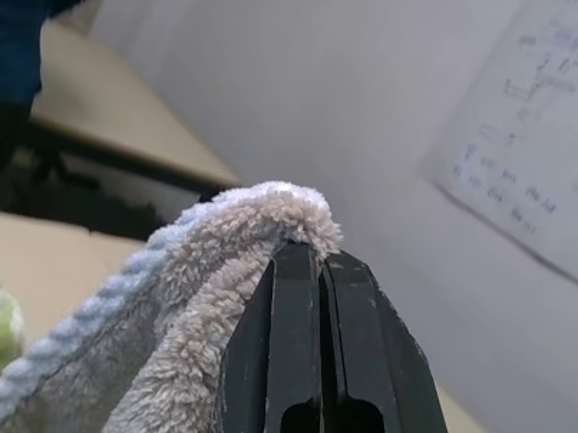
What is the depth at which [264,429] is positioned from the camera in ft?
0.250

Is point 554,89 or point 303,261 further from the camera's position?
point 554,89

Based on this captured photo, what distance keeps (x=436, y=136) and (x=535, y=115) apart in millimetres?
231

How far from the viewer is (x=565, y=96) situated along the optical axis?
1208mm

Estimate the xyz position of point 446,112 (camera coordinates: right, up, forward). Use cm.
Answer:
(37.7, 25.0, 138.8)

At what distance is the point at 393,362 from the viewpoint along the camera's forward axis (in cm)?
8.8

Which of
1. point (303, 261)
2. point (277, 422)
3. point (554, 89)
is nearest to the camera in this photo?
point (277, 422)

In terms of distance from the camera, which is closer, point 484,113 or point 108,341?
point 108,341

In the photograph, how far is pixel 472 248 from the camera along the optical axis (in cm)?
127.6

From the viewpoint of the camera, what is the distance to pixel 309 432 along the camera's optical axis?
8.0 centimetres

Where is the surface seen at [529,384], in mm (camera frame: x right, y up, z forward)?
(474, -333, 1144)

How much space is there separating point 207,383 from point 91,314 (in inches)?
1.34

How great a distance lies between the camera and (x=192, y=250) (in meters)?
0.131

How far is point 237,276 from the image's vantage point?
12.9 cm

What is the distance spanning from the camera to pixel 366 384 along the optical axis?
82 mm

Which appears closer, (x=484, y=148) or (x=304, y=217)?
(x=304, y=217)

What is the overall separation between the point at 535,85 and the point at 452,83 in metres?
0.201

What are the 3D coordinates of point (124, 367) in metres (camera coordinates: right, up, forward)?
(-0.040, -0.037, 0.134)

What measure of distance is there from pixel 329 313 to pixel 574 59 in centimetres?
130.8

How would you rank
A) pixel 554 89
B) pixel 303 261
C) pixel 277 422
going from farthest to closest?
pixel 554 89
pixel 303 261
pixel 277 422

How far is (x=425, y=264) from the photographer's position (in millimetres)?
1345

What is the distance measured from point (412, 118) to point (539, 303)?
1.799 feet

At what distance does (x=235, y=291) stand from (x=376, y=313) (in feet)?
0.131
